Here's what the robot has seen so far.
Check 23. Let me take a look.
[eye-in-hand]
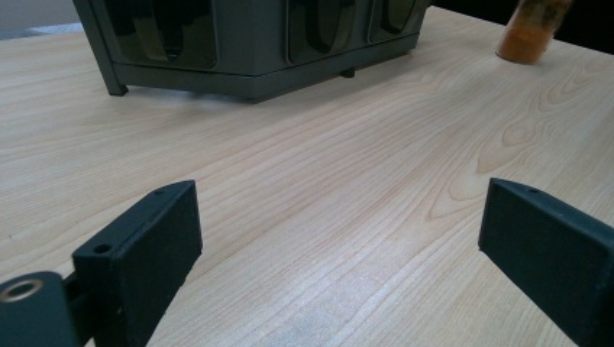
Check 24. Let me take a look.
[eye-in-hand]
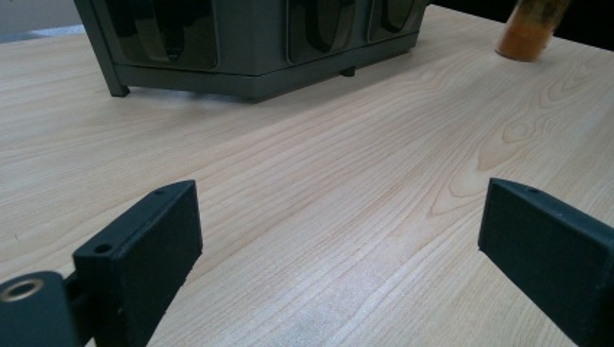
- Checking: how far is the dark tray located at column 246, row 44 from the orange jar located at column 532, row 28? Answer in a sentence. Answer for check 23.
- As the crow flies, the dark tray located at column 246, row 44 to the orange jar located at column 532, row 28 is 0.387 m.
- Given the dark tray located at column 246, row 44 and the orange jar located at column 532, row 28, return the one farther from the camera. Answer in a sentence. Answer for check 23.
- Out of the dark tray located at column 246, row 44 and the orange jar located at column 532, row 28, the one further from the camera is the orange jar.
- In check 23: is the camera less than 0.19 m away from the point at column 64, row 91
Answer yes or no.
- No.
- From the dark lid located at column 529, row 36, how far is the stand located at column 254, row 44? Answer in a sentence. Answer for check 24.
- distance from the dark lid located at column 529, row 36 to the stand located at column 254, row 44 is roughly 0.385 m
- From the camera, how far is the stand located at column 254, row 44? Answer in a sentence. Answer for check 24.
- The distance from the camera to the stand located at column 254, row 44 is 0.260 m.
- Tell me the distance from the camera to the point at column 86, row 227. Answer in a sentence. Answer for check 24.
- The camera is separated from the point at column 86, row 227 by 0.183 m.
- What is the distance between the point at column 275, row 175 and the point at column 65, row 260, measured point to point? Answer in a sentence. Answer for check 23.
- The point at column 65, row 260 lies at a distance from the point at column 275, row 175 of about 0.130 m.
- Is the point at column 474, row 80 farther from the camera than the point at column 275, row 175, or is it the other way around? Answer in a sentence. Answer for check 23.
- Between the point at column 275, row 175 and the point at column 474, row 80, the one that lies farther from the camera is the point at column 474, row 80.
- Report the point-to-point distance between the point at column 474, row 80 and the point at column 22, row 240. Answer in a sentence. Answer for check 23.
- A string stretched from the point at column 474, row 80 to the point at column 22, row 240 would measure 0.448 m.
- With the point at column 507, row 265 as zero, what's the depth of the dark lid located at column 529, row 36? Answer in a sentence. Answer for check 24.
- Relative to the point at column 507, row 265, the dark lid located at column 529, row 36 is further back by 0.328 m.
